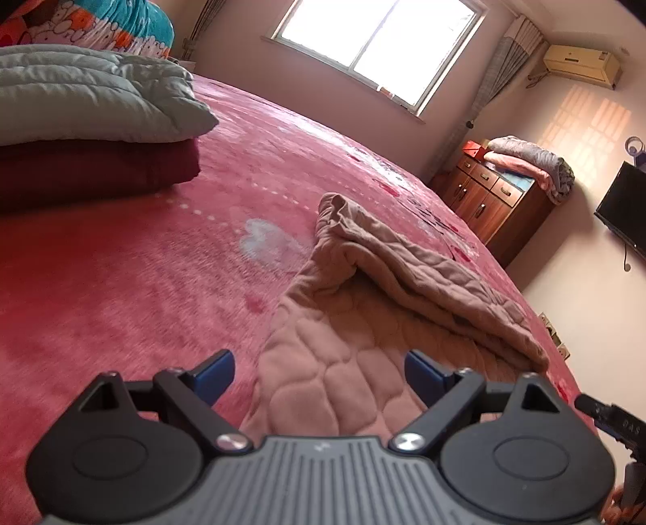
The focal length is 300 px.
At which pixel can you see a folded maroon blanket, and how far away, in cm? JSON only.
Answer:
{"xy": [101, 170], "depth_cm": 20.6}

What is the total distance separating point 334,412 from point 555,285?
1723 millimetres

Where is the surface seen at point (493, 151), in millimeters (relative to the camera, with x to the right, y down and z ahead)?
(1151, -889, 1629)

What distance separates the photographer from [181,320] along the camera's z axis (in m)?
0.188

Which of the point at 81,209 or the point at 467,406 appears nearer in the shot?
the point at 467,406

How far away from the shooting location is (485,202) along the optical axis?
65.12 inches

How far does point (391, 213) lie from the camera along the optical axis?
1.930 feet

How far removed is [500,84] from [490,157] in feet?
2.742

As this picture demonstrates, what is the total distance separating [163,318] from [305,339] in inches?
3.82

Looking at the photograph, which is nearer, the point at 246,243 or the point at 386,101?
the point at 246,243

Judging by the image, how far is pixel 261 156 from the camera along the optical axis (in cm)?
49.4

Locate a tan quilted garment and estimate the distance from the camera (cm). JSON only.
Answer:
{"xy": [403, 275], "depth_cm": 29.2}

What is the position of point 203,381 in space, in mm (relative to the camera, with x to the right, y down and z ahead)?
(-44, 36, 102)

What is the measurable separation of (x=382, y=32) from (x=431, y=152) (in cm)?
107.1

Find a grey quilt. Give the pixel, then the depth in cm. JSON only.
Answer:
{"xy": [93, 101], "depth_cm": 15.7}

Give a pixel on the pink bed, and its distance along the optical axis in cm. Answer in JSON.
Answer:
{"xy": [120, 282], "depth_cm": 18.1}

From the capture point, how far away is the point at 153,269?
0.208m

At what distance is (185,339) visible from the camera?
0.582 ft

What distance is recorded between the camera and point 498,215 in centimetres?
153.1

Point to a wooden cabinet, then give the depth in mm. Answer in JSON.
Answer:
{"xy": [496, 201], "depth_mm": 1565}

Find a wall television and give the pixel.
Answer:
[622, 210]

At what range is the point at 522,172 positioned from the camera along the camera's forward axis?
4.551ft

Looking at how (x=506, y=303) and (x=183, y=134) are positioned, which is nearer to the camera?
(x=183, y=134)
